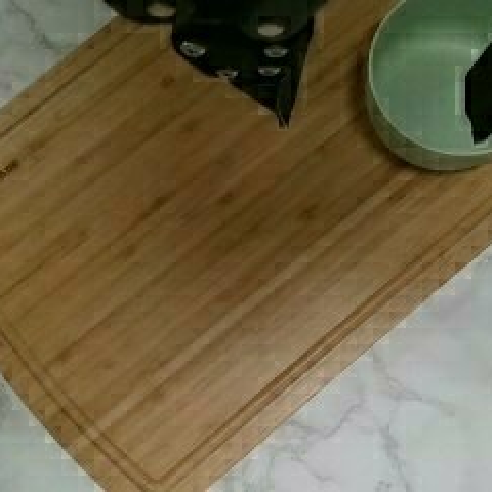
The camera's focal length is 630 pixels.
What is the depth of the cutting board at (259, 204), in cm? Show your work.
Physical span ≈ 29.3 cm
Edges: (107, 27), (376, 340)
Span in the image = √((376 − 107)² + (340 − 27)²) = 413 px
Depth = focal length × physical span ÷ span in the image = 630 × 29.3 ÷ 413 = 44.7 cm
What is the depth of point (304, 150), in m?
0.44
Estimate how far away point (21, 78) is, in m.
0.47
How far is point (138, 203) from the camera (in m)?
0.43
